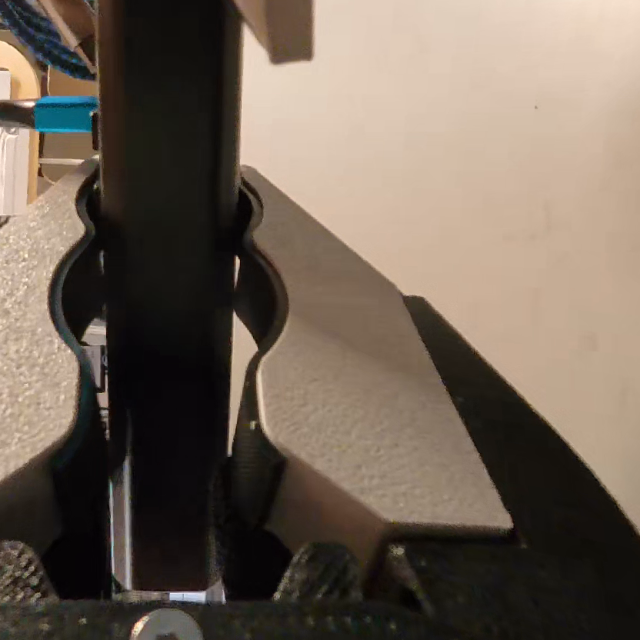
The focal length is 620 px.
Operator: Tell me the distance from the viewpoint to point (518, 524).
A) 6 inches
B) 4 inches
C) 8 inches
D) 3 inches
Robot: D
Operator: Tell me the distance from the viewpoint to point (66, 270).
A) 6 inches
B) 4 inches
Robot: B
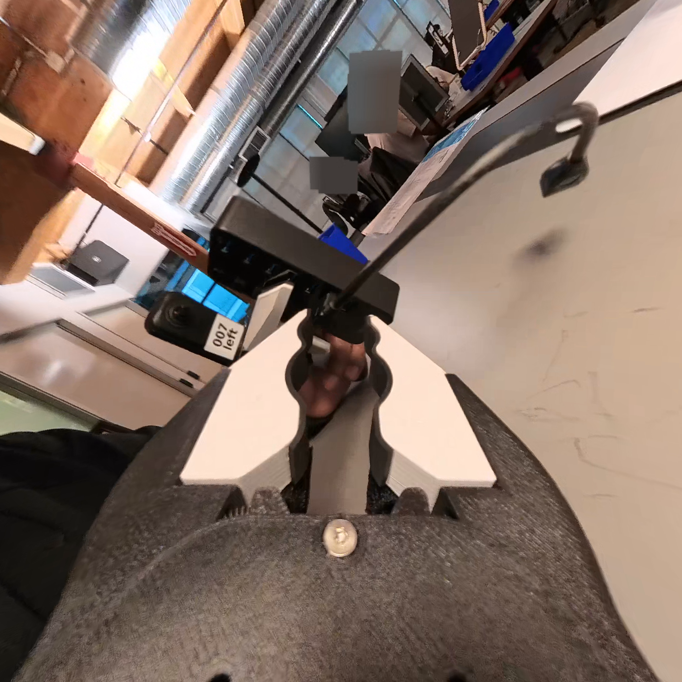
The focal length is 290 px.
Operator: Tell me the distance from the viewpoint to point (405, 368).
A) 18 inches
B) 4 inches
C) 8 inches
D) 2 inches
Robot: B
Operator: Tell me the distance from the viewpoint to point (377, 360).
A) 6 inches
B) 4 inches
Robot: B
